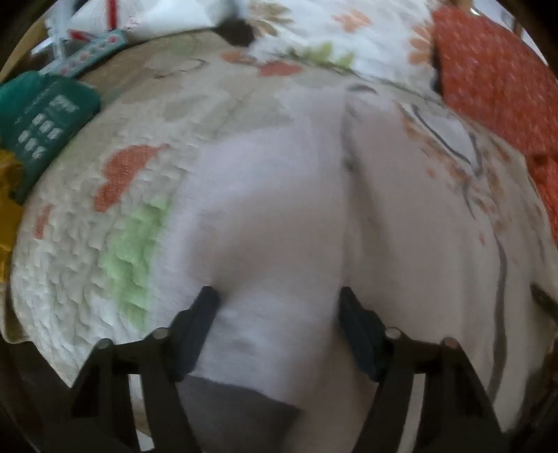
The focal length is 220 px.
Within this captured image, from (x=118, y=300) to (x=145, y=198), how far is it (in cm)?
8.3

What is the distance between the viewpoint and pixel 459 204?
17.1 centimetres

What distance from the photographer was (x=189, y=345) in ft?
0.241

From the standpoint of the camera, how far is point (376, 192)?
0.171 metres

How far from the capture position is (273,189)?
16.4 centimetres

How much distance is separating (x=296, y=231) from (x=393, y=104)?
31.6cm

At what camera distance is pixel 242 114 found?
0.223 metres

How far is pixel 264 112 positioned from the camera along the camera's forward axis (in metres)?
0.230

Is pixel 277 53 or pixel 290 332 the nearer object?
pixel 290 332

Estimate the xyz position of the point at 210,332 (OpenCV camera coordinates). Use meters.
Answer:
(-0.037, 0.057, 0.111)

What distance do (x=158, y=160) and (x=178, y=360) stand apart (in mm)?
174

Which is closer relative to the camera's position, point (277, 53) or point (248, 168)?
point (248, 168)

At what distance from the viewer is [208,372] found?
4.01 inches

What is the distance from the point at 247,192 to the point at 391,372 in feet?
0.478

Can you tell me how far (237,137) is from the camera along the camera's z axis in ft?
0.651

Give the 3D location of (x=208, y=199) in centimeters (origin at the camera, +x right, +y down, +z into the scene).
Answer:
(-5.0, -2.5, 15.3)

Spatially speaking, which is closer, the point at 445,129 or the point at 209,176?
the point at 209,176
